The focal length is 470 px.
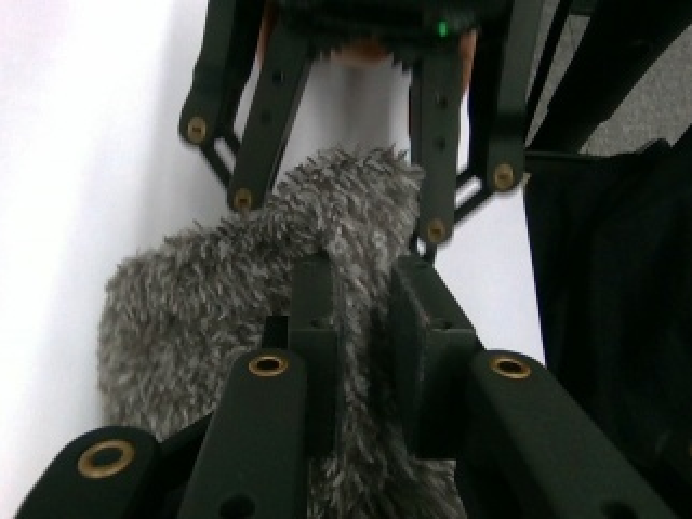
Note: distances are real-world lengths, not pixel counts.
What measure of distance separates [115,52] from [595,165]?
35.3cm

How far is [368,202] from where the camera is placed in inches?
4.10

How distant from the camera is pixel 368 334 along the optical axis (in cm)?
9.8

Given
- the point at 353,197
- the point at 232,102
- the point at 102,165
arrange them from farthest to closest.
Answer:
the point at 102,165, the point at 232,102, the point at 353,197

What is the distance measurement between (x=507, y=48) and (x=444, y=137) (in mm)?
25

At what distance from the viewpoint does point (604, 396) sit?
264 millimetres

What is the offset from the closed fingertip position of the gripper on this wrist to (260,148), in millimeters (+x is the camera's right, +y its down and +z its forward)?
(-27, -39, 16)

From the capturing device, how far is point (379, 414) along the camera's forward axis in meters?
0.093

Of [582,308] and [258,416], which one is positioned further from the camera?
[582,308]

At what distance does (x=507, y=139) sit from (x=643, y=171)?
0.277m

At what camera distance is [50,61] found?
200 mm

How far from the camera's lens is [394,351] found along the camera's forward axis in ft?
0.312

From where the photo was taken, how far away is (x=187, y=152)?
0.196 m

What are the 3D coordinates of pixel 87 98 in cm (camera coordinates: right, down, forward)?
(-11.3, -7.0, 19.7)

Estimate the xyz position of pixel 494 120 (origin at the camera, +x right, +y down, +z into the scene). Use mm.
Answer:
(38, -36, 124)

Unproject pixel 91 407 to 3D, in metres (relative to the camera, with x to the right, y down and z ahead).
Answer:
(-0.092, 0.054, 0.164)

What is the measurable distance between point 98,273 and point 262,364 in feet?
0.442

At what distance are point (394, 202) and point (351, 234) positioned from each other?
0.013 metres

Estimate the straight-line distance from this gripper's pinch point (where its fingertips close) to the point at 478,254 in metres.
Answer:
0.102

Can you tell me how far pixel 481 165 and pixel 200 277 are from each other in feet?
0.264

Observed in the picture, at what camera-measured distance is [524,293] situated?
19.8 cm

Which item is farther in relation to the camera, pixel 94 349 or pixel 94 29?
pixel 94 29

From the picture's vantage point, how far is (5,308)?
16.9cm

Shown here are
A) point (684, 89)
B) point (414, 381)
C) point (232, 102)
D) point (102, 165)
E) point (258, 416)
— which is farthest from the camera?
point (684, 89)

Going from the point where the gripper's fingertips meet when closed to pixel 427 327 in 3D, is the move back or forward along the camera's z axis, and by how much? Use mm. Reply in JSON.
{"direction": "back", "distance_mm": 36}

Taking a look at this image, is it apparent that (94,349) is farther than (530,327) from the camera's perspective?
No

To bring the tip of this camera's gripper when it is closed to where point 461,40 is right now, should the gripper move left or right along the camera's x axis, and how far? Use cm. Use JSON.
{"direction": "right", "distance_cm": 2.6}
